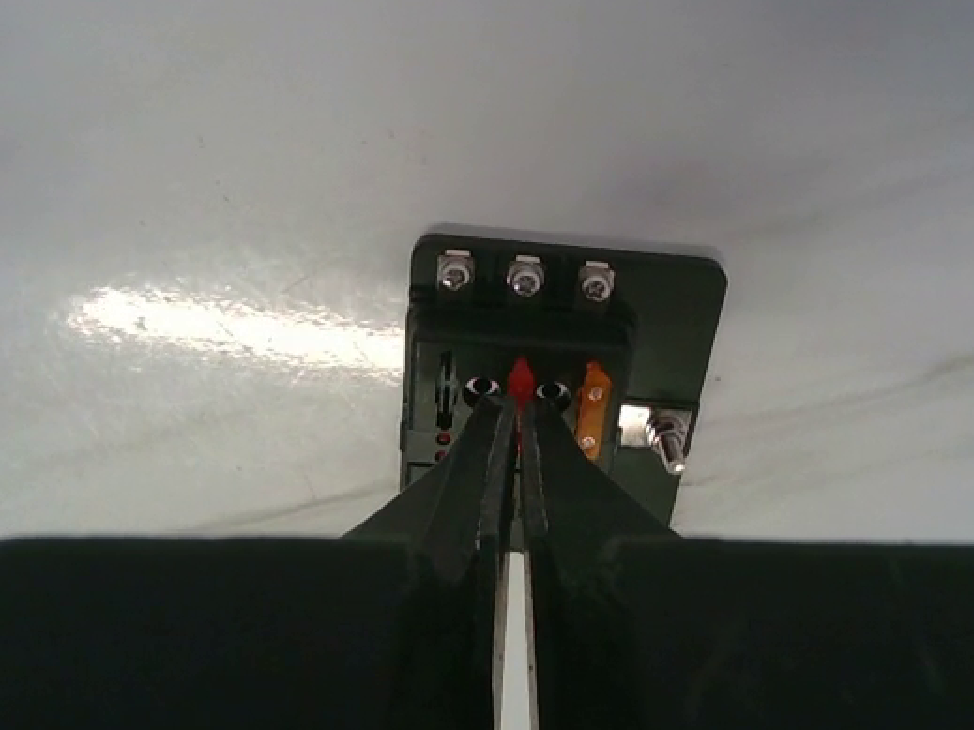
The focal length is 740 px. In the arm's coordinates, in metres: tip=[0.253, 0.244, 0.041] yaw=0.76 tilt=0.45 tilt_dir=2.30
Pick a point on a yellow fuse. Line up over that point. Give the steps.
Yellow fuse: at (593, 395)
Going straight down, the gripper lands at: (503, 387)
Offset right in the image ≈ 0.019 m
Offset up in the image ≈ 0.000 m
Image right, in the arm's axes = (cos(yaw), sin(yaw)) = (cos(0.76), sin(0.76)) = (0.725, 0.689)
Image up, in the arm's axes = (-sin(yaw), cos(yaw)) = (-0.689, 0.725)
Move = offset right * image right + offset up * image up = 0.019 * (0.725, 0.689) + 0.000 * (-0.689, 0.725) = (0.014, 0.013) m
Target = tip + move = (0.253, 0.244) + (0.014, 0.013) = (0.267, 0.257) m
Length of the move = sqrt(0.014^2 + 0.013^2) = 0.019 m
Lined up before the move (within 0.02 m)? 0.019 < 0.02, so yes
